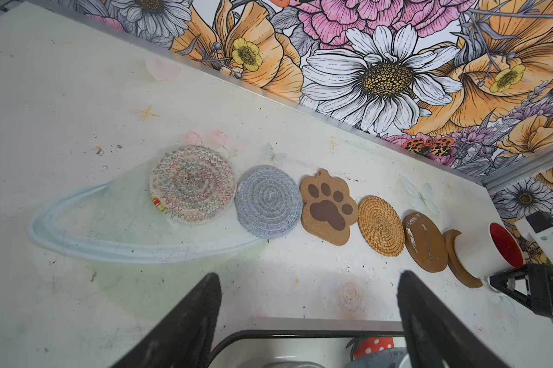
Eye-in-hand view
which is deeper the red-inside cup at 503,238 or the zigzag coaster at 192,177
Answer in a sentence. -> Between the red-inside cup at 503,238 and the zigzag coaster at 192,177, the more distant from the lens is the red-inside cup.
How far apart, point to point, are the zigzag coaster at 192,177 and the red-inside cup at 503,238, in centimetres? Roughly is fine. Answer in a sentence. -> As the crow flies, the zigzag coaster at 192,177 to the red-inside cup at 503,238 is 58 centimetres.
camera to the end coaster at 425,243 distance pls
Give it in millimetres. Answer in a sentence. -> The estimated depth of the end coaster at 425,243 from the camera is 454 millimetres.
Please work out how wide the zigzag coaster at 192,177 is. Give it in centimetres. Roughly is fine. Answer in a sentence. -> A gripper closing on the zigzag coaster at 192,177 needs an opening of about 10 centimetres.
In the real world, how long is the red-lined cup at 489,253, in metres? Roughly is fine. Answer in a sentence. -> Tip to tip, the red-lined cup at 489,253 measures about 0.12 metres.
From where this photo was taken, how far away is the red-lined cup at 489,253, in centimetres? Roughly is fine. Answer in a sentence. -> In camera coordinates, the red-lined cup at 489,253 has a depth of 42 centimetres.
